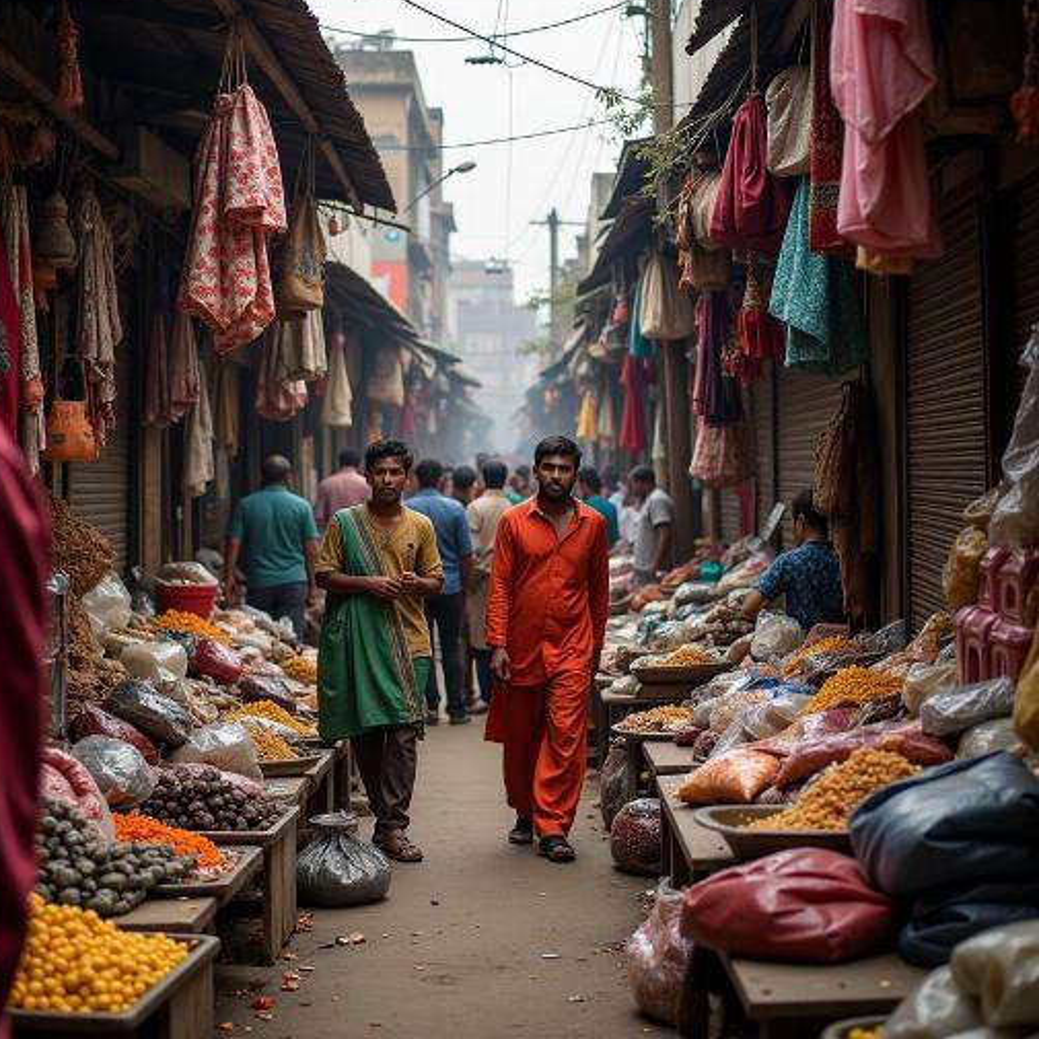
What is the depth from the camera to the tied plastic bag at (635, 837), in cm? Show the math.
Edge pixels: (638, 798), (637, 876)
Physical size parallel to the image plane ≈ 39.5 cm
Size in the image = √((638 - 637)² + (876 - 798)²) = 78 px
Focal length ≈ 1550 px
Distance = focal length · physical size / size in the image = 1550 · 39.5 / 78 = 784.9 cm
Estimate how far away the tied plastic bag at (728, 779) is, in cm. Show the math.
Edge pixels: (684, 778), (778, 772)
Physical size parallel to the image plane ≈ 36.7 cm
Size in the image = √((778 - 684)² + (778 - 772)²) = 94 px
Distance = focal length · physical size / size in the image = 1550 · 36.7 / 94 = 605.2 cm
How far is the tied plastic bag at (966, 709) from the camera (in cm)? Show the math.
Edge pixels: (920, 723), (1013, 694)
Physical size parallel to the image plane ≈ 31.6 cm
Size in the image = √((1013 - 920)² + (723 - 694)²) = 97 px
Distance = focal length · physical size / size in the image = 1550 · 31.6 / 97 = 504.9 cm
